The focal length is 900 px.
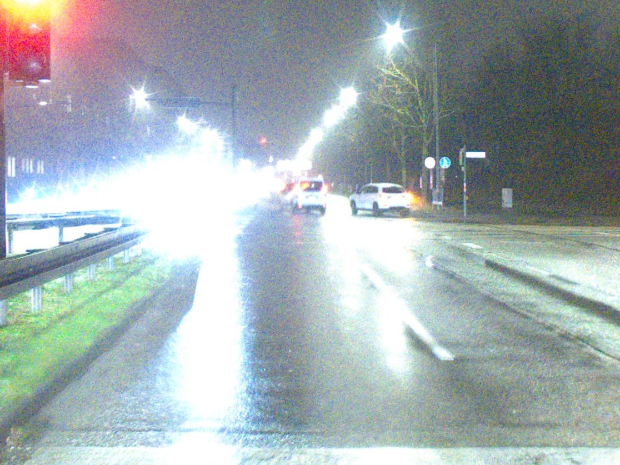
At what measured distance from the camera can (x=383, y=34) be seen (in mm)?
58241

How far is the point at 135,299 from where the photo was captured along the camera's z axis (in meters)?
10.9

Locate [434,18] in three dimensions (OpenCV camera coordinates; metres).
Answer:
(7.75, -12.72, 55.49)

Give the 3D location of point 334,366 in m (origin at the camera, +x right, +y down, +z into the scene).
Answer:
(0.21, 1.12, 7.93)

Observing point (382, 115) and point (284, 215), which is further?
point (382, 115)

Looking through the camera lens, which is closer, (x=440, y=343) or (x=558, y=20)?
(x=440, y=343)

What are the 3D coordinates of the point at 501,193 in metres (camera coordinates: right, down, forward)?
(13.08, -2.56, 61.20)

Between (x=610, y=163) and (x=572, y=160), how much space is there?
22.3 feet

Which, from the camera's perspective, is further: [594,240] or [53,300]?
[594,240]

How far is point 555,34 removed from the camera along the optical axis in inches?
2750

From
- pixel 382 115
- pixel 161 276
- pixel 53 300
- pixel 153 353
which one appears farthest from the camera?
pixel 382 115

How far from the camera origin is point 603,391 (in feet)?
23.0

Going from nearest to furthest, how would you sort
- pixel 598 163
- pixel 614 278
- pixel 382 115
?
pixel 614 278
pixel 598 163
pixel 382 115

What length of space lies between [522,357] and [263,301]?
4866 mm

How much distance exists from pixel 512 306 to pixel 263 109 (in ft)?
102

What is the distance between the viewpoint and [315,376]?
7505 mm

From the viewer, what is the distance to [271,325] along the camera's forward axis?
10.2 meters

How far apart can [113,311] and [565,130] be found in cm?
5864

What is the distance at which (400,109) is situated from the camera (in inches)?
2243

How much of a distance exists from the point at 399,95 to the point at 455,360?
4836 centimetres

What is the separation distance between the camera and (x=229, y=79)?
41.6 meters

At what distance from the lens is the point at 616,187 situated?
5154cm

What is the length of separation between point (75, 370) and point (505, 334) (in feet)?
15.4
